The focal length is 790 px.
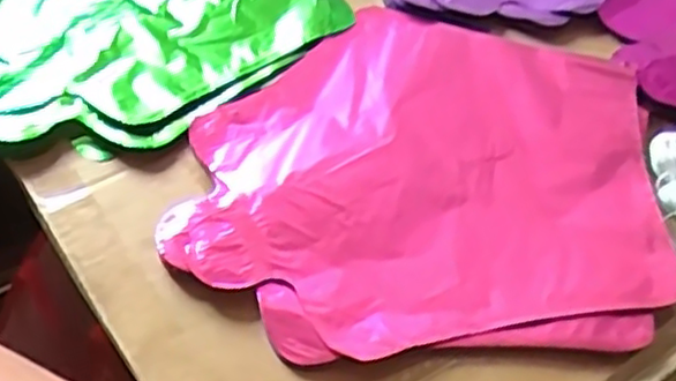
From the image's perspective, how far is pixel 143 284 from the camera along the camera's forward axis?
1.228 feet

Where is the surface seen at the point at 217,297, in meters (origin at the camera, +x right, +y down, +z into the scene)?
(-0.056, 0.050, 0.363)

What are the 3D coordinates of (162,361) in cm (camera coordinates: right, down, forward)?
(-7.7, 7.5, 34.2)

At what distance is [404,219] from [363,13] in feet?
0.567

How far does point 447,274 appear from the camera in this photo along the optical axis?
0.376 m

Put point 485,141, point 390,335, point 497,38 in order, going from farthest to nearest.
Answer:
point 497,38, point 485,141, point 390,335

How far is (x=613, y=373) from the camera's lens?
1.154 feet

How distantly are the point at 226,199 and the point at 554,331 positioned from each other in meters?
0.167

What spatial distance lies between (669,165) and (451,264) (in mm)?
136

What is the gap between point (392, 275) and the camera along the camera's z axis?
0.372 m

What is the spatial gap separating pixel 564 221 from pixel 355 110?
0.126 m

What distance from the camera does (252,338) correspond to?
0.353 meters

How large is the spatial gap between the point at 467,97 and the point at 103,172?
0.210 metres

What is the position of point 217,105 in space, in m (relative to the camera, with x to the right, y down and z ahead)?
(-0.069, -0.049, 0.447)

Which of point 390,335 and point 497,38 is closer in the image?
point 390,335

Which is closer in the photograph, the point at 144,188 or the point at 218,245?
the point at 218,245

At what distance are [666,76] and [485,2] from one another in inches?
4.80

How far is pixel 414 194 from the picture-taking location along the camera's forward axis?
1.340 ft

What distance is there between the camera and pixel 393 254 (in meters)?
0.382

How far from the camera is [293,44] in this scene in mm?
487

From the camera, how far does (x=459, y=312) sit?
0.360 m

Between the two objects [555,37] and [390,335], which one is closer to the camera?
[390,335]

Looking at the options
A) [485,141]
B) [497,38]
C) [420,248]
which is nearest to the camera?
[420,248]
